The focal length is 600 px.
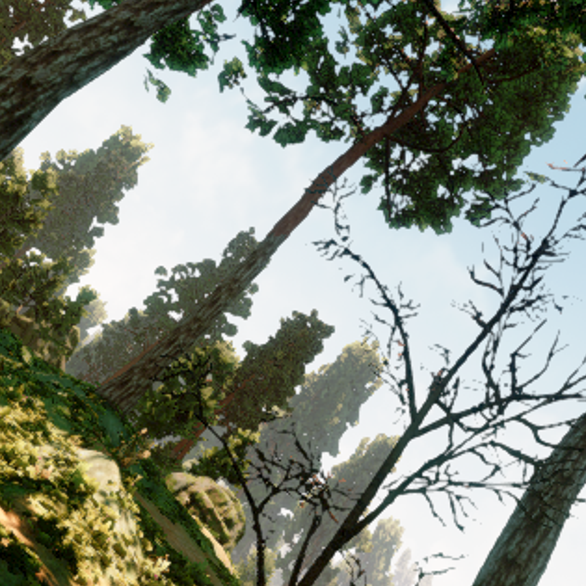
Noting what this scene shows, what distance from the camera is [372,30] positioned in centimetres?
2424

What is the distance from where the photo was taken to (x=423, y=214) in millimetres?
24165

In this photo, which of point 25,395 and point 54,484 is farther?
point 25,395

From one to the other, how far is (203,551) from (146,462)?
2.98 metres

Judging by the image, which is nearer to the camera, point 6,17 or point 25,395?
point 25,395

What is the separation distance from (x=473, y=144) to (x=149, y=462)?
15.9 metres

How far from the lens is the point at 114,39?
856 centimetres

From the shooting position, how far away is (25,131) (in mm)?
8068

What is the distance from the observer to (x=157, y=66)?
1942 centimetres

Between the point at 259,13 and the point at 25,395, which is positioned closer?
the point at 25,395

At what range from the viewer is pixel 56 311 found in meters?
40.1

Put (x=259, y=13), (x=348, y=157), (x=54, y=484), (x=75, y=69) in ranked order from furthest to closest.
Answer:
(x=348, y=157) → (x=259, y=13) → (x=54, y=484) → (x=75, y=69)

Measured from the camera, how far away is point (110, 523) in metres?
9.97

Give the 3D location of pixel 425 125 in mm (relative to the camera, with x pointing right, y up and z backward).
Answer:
(5839, 7300, -25490)

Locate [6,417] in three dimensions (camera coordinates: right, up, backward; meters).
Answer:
(-5.52, -2.42, -11.99)

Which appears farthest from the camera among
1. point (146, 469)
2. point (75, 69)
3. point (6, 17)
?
point (6, 17)

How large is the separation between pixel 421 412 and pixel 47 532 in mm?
5619

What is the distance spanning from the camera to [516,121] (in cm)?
2570

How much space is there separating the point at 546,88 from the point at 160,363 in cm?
1886

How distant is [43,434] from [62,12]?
57284 mm

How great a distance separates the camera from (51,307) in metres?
39.9

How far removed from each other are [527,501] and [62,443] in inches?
352

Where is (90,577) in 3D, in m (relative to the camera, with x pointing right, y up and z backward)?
(-2.84, -4.04, -8.71)
